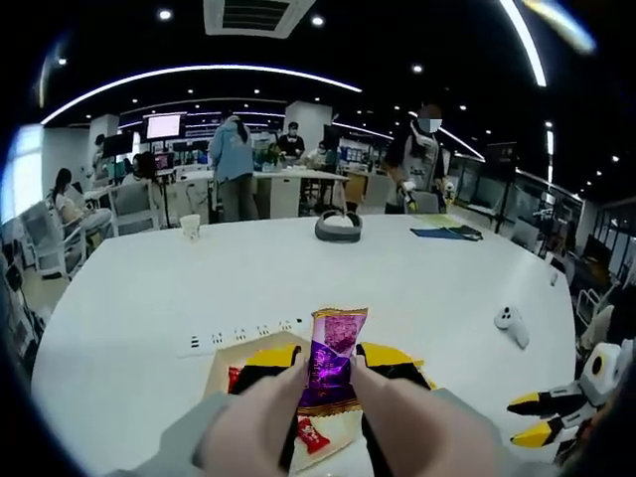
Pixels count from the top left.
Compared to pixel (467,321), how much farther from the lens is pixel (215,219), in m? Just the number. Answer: 1.92
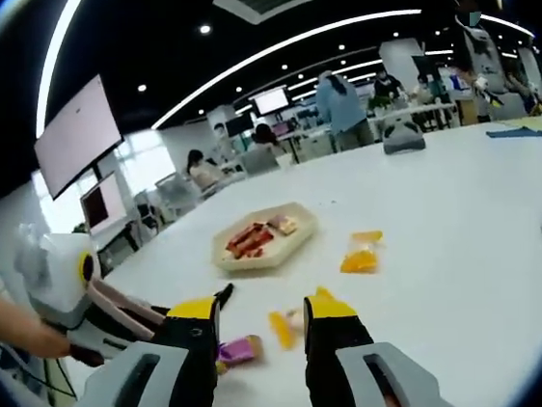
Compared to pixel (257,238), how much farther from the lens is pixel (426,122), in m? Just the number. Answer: 2.22
